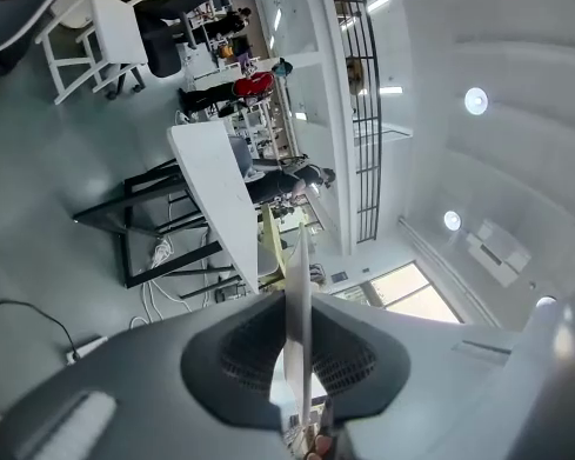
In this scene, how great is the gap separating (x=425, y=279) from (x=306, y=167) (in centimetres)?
515.2

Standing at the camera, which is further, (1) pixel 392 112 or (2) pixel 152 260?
(1) pixel 392 112

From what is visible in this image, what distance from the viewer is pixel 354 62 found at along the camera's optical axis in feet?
8.00

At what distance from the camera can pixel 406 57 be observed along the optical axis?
275.9cm

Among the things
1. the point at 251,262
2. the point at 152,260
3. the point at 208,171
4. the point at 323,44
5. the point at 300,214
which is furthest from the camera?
the point at 300,214

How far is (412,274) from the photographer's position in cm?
473.6

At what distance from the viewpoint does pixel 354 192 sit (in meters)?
4.10

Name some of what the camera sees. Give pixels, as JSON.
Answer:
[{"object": "plate", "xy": [298, 298]}]

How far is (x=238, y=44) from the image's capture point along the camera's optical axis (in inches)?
160.75

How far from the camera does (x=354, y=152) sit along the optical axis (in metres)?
3.42

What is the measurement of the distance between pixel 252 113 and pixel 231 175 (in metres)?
2.76

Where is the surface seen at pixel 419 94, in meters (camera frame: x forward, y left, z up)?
(3.140, -3.452, 3.437)

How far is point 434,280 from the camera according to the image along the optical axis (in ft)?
13.84

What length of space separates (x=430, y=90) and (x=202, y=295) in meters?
5.91

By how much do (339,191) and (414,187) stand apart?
2822 millimetres

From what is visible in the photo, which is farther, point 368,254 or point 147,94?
point 368,254

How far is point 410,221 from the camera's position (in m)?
5.25

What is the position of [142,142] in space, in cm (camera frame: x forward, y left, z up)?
(108.9, 116.2, 65.1)
